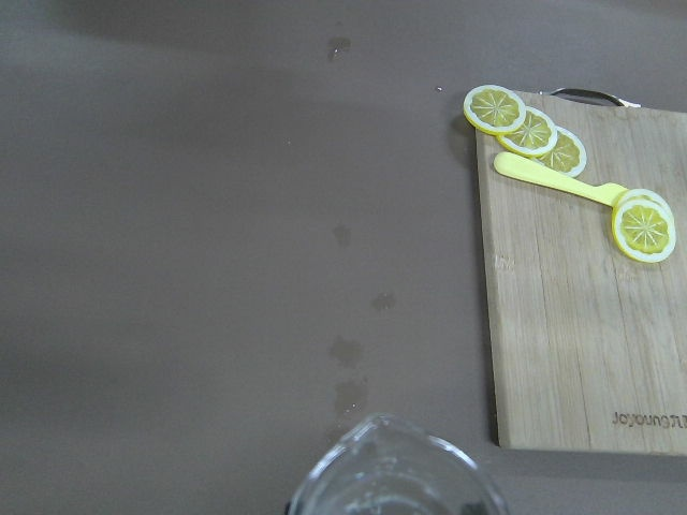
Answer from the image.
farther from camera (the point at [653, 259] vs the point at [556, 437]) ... the point at [653, 259]
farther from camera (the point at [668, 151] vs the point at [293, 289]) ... the point at [668, 151]
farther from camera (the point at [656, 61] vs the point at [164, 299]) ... the point at [656, 61]
